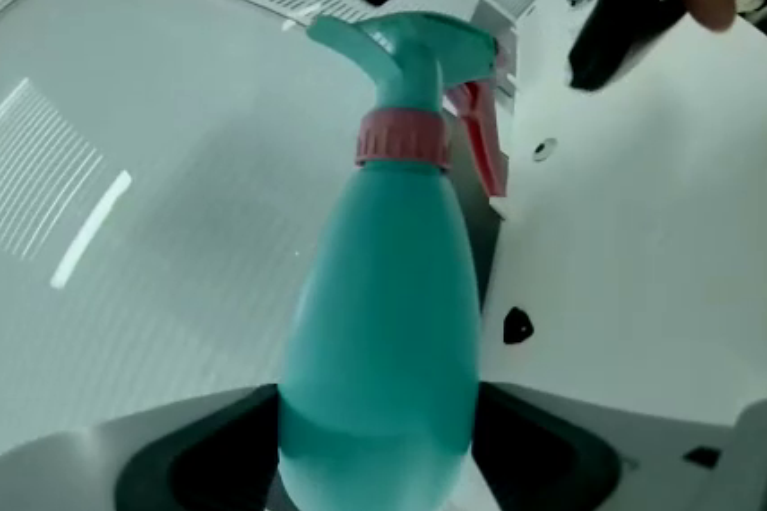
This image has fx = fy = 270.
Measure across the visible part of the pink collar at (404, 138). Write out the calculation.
Physical span ≈ 2.6 cm
Opposite edges: (358, 135), (446, 141)
Span in the image = √((446 - 358)² + (141 - 135)²) = 88 px
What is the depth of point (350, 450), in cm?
6.4
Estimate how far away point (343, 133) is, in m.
0.519
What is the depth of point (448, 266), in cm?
7.1
